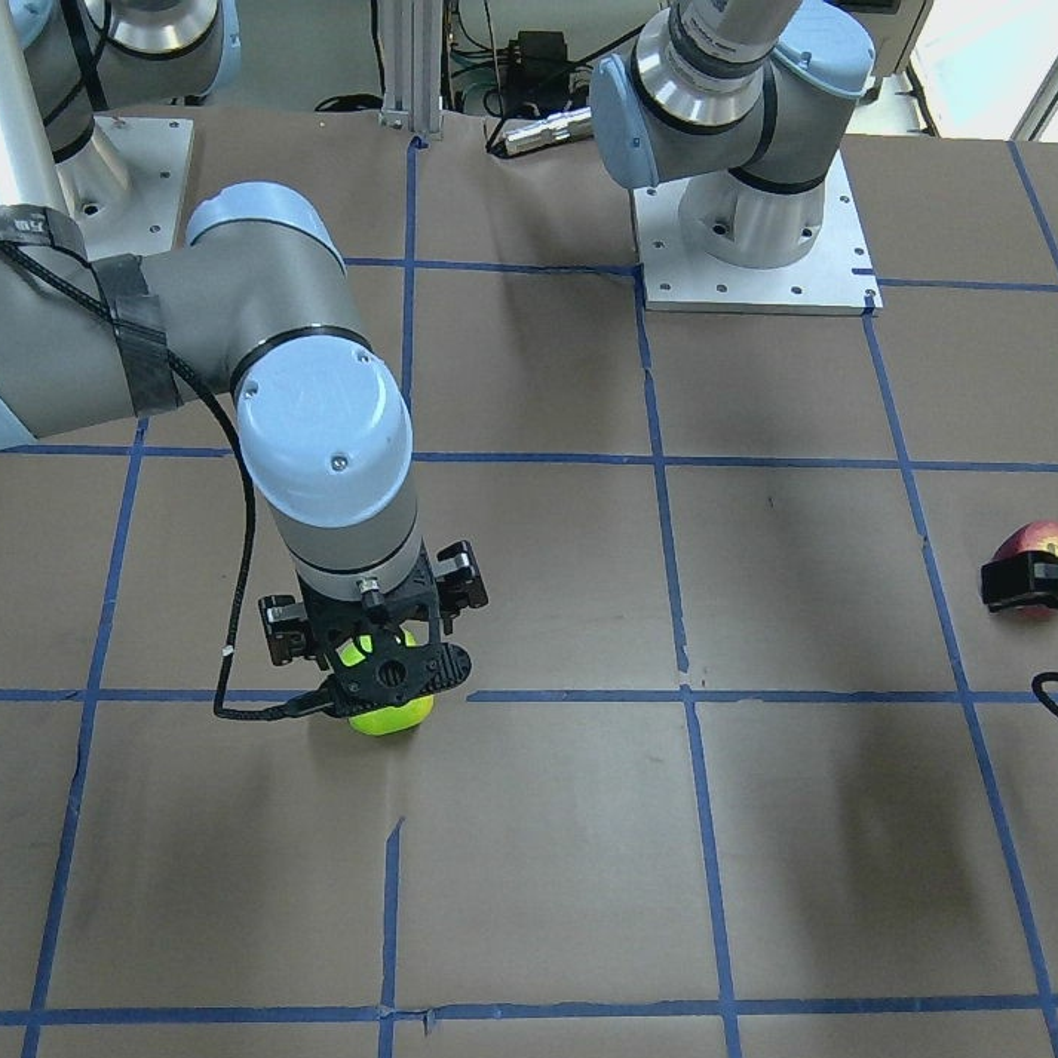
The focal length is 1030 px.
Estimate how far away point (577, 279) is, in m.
1.09
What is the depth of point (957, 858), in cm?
80.7
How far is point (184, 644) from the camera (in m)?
0.87
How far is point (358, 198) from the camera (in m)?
1.14
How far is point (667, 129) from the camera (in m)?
0.90
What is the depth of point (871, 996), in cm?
75.2
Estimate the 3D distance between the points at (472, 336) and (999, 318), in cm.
55.9
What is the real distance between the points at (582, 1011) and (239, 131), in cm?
97.5
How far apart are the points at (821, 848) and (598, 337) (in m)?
0.53
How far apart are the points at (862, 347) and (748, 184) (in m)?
0.20
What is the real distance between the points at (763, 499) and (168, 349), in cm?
62.7
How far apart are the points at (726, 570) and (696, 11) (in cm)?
45.9
